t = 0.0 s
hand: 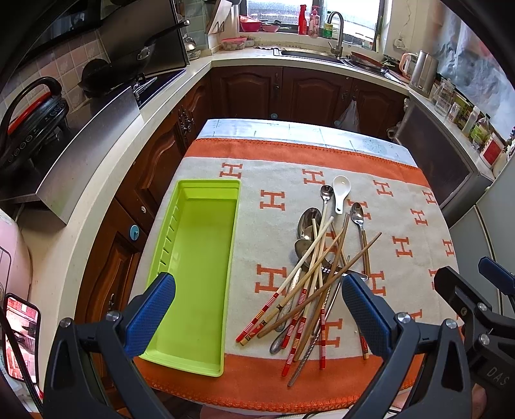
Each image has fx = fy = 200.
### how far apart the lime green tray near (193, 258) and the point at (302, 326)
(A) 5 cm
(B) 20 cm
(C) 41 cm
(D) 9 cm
(B) 20 cm

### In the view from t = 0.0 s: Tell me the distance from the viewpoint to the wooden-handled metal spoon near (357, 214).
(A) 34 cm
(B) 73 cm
(A) 34 cm

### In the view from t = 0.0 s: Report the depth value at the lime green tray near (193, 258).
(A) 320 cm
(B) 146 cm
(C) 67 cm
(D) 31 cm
(D) 31 cm

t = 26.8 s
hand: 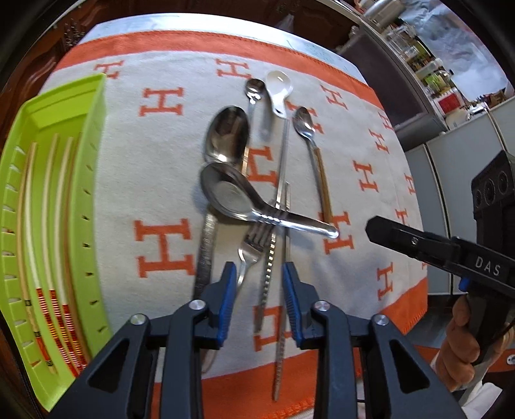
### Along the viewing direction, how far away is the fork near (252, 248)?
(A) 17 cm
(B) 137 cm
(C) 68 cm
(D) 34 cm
(A) 17 cm

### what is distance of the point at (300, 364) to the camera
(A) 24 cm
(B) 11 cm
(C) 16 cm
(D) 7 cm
(C) 16 cm

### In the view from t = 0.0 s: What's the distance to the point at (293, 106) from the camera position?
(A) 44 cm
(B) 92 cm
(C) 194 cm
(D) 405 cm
(B) 92 cm

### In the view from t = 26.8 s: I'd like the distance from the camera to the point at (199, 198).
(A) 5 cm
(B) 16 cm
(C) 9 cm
(B) 16 cm

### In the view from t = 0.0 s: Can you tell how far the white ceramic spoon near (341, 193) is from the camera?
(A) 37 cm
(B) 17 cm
(A) 37 cm

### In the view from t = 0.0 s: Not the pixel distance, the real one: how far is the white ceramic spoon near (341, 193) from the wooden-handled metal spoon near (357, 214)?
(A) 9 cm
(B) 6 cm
(B) 6 cm

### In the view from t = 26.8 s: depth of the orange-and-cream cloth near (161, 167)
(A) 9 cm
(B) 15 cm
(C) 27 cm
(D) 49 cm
(B) 15 cm

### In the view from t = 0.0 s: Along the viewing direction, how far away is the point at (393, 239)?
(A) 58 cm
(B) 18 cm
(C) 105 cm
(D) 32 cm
(D) 32 cm

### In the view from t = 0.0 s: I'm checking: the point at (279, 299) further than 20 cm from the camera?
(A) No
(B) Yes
(B) Yes

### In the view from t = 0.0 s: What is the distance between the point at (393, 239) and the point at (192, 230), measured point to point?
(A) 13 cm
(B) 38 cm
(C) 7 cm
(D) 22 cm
(B) 38 cm

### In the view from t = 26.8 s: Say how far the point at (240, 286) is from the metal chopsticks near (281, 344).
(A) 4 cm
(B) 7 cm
(B) 7 cm

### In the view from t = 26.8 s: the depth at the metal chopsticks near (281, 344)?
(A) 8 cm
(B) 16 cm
(B) 16 cm

